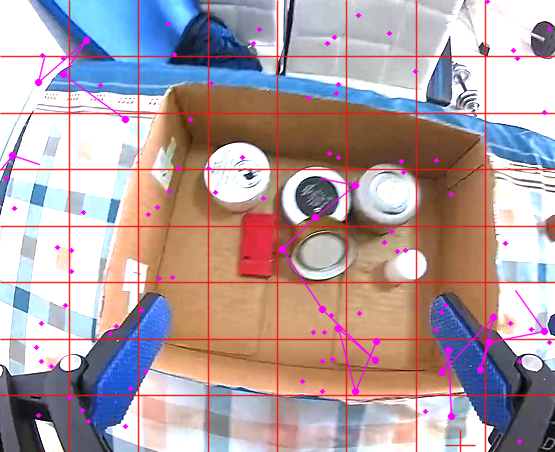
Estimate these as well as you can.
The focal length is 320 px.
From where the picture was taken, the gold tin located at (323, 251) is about 12.7 in away.
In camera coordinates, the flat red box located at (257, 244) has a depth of 13.5 in.
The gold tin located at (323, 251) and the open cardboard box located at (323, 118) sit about 5.3 in from each other.
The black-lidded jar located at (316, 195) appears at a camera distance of 13.6 in.
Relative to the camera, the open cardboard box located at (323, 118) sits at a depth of 12.1 in.
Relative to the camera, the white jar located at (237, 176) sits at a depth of 13.0 in.
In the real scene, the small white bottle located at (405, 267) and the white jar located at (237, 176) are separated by 7.7 in, point to point.
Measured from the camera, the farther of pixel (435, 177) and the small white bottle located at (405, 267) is pixel (435, 177).
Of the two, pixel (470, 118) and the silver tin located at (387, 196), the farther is pixel (470, 118).
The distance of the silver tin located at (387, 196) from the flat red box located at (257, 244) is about 5.7 in.
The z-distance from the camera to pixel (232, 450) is 11.7 in.
